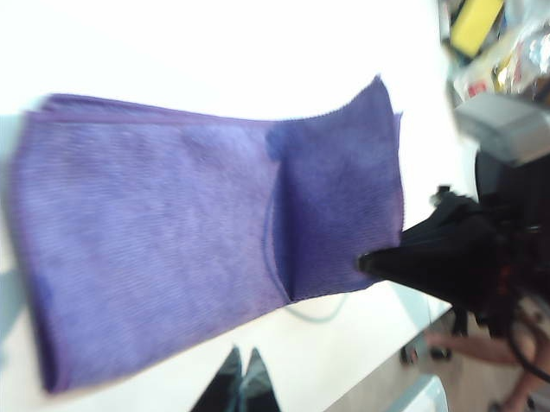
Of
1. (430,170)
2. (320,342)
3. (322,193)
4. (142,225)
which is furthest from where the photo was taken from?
(430,170)

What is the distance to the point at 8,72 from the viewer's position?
19.1 centimetres

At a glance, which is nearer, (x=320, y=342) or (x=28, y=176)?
(x=28, y=176)

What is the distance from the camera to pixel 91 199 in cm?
20.3

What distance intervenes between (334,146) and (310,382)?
0.208 metres

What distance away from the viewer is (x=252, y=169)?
0.305 metres

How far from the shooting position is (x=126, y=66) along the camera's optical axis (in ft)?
0.781

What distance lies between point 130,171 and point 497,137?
20.9cm

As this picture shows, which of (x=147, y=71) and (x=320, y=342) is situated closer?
(x=147, y=71)

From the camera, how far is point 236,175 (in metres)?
0.287

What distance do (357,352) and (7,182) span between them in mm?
350

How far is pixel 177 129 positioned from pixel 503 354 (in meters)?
2.375

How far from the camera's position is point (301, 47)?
1.241ft

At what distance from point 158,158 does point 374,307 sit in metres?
0.314

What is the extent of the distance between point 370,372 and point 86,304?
329 millimetres

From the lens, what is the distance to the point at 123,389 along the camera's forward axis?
0.725 feet

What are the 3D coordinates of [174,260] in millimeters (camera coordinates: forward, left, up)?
(236, 60, -33)

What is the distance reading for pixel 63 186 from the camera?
192mm

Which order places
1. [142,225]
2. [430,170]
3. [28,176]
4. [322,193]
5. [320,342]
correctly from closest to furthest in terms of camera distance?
[28,176] < [142,225] < [322,193] < [320,342] < [430,170]

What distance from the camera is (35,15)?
0.202 meters

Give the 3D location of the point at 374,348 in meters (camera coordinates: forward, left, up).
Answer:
(0.435, -0.110, -0.159)

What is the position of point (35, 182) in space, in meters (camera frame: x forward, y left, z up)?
(0.179, 0.107, 0.010)

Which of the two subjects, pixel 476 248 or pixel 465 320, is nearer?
pixel 476 248
